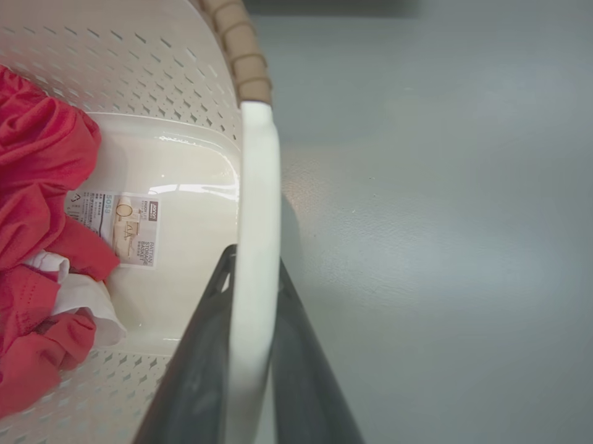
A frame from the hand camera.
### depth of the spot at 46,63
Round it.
17 cm

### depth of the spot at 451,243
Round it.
21 cm

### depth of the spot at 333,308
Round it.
21 cm

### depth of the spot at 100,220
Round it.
22 cm

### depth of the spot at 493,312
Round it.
21 cm

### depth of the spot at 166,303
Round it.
22 cm

